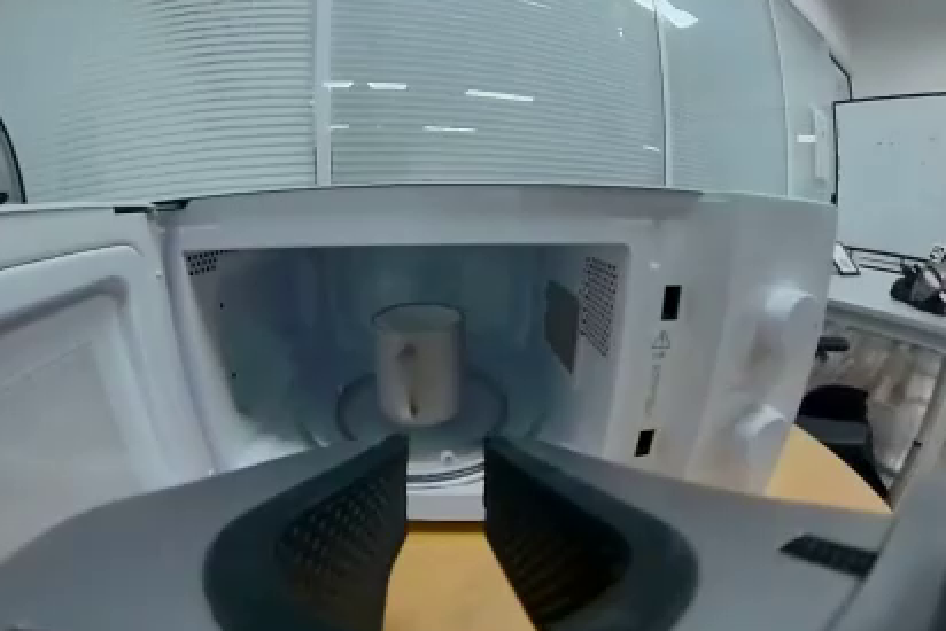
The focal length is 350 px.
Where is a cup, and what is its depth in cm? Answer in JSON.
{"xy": [419, 338], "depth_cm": 26.8}
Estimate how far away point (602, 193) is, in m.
0.179
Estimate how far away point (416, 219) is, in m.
0.185
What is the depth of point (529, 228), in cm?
18.4
